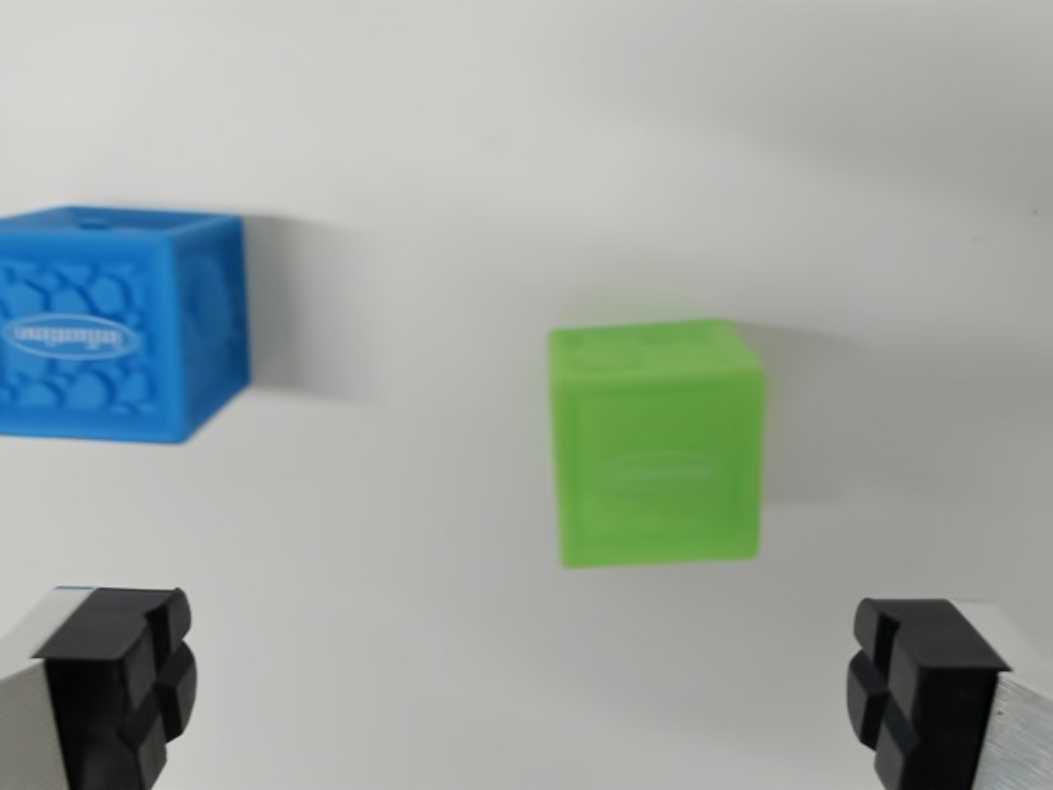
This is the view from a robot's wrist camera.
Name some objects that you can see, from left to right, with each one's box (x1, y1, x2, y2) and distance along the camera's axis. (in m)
blue cube: [0, 207, 250, 443]; 0.208 m
green cube: [550, 321, 763, 566]; 0.212 m

